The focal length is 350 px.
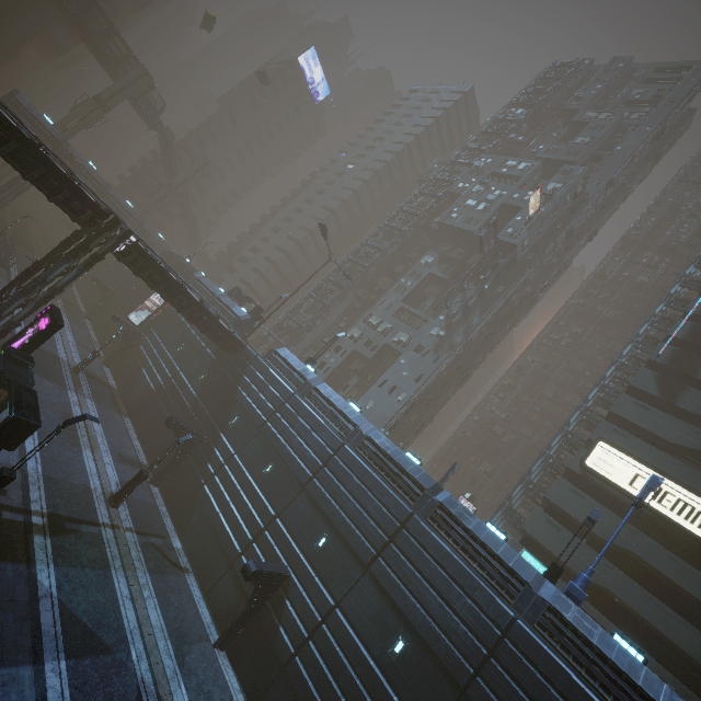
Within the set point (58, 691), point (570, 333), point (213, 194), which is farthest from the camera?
point (213, 194)

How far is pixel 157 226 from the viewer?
7456cm

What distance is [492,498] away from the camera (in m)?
51.2

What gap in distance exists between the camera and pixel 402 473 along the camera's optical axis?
20797mm

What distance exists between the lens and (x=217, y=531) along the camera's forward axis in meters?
22.3

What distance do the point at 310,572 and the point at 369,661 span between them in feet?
15.7

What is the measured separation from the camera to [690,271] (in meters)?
36.8

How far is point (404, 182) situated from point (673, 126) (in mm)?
43871

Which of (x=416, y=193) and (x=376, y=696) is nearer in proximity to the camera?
(x=376, y=696)

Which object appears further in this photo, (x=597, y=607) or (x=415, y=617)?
(x=597, y=607)

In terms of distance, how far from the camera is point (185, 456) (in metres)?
26.2

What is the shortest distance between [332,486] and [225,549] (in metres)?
7.67

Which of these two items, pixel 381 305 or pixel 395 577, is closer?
pixel 395 577

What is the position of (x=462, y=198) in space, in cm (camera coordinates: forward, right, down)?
(4941, 1583, -2138)

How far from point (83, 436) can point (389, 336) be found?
31752mm

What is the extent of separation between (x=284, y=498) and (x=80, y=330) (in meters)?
33.7

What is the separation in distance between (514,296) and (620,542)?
92.9 ft

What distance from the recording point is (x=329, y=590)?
1858 cm

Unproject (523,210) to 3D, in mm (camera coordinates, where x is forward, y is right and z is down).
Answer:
(43969, 21641, -17519)

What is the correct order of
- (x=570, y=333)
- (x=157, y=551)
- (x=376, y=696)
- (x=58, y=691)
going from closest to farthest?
(x=58, y=691) < (x=376, y=696) < (x=157, y=551) < (x=570, y=333)

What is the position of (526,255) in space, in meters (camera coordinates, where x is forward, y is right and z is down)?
(43.69, 21.91, -11.81)

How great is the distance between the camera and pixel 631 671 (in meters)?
13.6

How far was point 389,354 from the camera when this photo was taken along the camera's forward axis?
45844 millimetres
